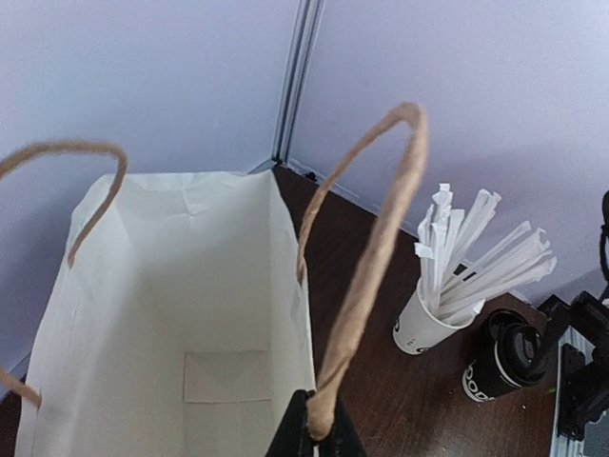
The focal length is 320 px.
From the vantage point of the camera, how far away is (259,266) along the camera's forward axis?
10.62 inches

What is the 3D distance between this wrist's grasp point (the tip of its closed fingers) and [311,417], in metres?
0.022

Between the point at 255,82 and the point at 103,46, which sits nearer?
the point at 103,46

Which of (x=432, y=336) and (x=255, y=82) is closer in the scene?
(x=432, y=336)

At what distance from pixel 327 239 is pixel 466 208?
28.4cm

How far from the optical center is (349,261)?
1.741ft

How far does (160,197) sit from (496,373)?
0.417 metres

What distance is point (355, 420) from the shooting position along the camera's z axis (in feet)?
1.152

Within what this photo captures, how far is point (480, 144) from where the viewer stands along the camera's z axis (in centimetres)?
49.6

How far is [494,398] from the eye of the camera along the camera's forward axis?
0.396m

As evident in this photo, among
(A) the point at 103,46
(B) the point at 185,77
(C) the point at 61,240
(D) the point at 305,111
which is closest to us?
(A) the point at 103,46

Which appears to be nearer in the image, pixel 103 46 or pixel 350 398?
pixel 103 46

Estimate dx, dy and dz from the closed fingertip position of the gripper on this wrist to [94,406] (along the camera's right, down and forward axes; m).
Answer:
(-0.139, 0.053, 0.058)

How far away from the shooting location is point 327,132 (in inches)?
25.24

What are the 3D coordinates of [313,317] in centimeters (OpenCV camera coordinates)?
(0.1, 11.3, 44.5)

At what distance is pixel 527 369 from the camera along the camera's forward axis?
306 millimetres

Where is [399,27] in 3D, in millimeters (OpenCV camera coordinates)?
(146, -357, 449)

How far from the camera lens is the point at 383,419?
358 millimetres

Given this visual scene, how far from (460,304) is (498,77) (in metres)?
0.365

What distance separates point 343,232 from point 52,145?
1.542 feet

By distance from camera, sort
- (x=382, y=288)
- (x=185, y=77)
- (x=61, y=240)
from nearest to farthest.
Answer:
(x=61, y=240), (x=185, y=77), (x=382, y=288)

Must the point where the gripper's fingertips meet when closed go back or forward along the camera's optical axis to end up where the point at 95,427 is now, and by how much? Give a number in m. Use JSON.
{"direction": "forward", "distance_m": 0.051}

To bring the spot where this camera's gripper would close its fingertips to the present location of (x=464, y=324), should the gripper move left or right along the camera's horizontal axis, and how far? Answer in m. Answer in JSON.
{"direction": "right", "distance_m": 0.184}

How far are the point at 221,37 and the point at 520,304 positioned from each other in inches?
27.90

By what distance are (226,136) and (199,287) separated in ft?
1.090

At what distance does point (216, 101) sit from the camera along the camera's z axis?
17.71 inches

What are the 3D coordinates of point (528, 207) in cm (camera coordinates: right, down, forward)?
(40.4, -5.8, 50.6)
